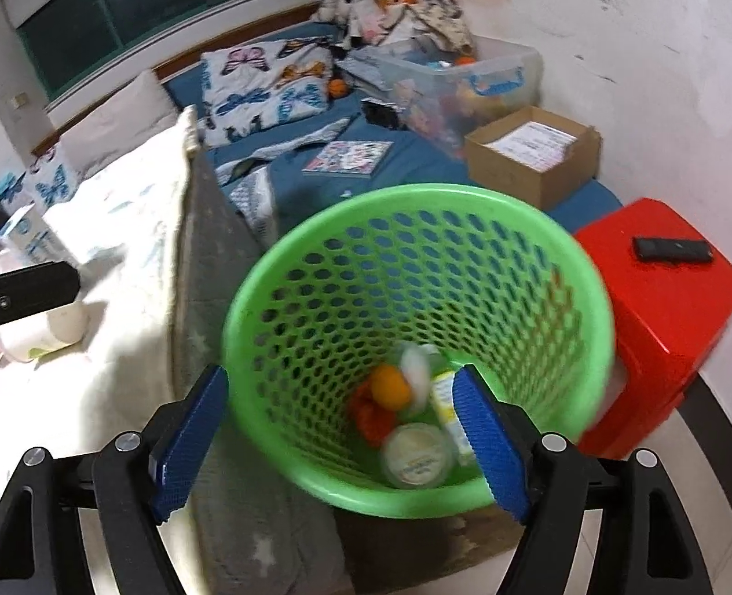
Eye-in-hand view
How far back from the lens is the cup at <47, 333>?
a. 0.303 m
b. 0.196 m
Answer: b.
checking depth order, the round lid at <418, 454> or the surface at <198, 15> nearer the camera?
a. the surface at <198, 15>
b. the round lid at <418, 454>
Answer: b.
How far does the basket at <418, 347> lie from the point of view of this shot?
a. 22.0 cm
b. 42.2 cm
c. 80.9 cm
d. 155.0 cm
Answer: b.
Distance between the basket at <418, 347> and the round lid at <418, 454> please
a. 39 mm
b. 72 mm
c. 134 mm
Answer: c.
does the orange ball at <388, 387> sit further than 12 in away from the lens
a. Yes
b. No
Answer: a.
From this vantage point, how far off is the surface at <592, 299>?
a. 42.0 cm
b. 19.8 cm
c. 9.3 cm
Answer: b.
